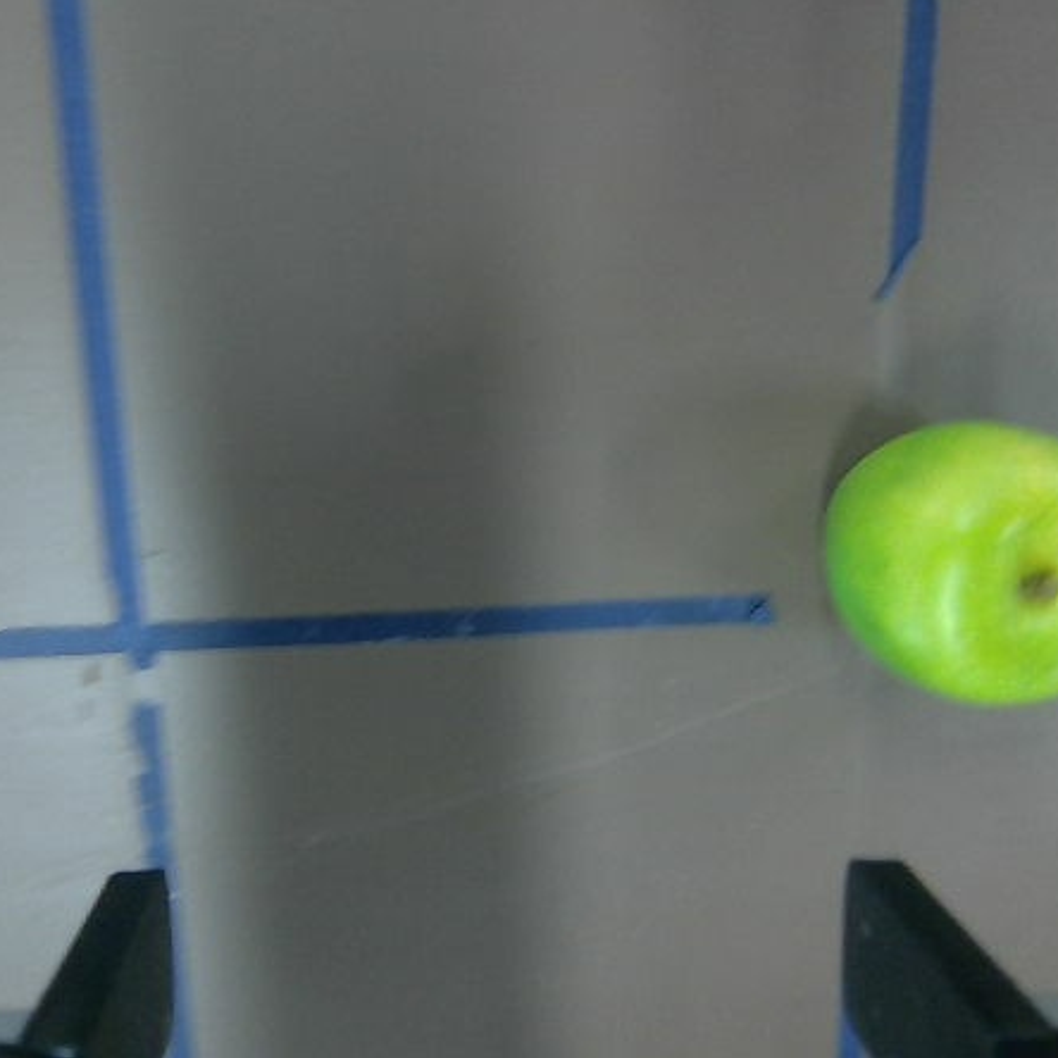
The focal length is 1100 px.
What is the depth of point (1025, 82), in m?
0.330
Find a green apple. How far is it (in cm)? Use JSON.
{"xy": [982, 542], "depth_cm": 30.2}
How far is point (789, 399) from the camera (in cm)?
34.8
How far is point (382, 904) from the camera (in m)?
0.376
